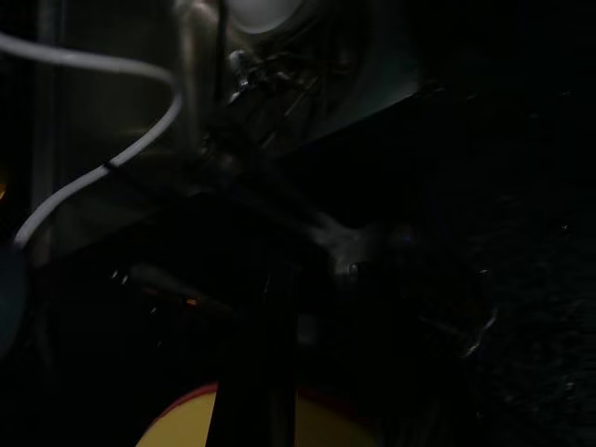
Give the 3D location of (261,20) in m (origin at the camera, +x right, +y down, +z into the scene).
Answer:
(-0.054, -0.278, 0.522)

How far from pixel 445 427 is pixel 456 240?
9.5 centimetres

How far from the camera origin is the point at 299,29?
0.508 metres

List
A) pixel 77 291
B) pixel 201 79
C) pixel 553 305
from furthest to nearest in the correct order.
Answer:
pixel 201 79
pixel 77 291
pixel 553 305

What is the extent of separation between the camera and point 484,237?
0.458ft

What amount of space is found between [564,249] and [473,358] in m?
0.049

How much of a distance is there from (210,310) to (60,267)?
17.7cm

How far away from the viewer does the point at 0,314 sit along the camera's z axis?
0.976 feet

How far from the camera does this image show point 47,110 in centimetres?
40.8

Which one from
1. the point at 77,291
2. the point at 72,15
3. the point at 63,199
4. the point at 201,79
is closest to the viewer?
the point at 77,291

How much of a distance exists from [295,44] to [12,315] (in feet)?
1.444

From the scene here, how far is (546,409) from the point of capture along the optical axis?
121 millimetres

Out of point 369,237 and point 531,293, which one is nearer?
point 531,293

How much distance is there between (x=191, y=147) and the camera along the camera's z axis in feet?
1.800

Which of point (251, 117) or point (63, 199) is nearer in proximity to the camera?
point (63, 199)

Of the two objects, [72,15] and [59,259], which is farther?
[72,15]

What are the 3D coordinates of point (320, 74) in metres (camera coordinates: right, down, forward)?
(0.026, -0.188, 0.484)

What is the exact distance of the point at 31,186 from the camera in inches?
14.86

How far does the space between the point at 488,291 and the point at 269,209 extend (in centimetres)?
10.8

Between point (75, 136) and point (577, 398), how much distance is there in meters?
0.471

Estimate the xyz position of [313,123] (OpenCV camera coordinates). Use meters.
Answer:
(0.016, -0.122, 0.471)

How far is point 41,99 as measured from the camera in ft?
1.349

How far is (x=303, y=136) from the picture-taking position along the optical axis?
0.473 metres
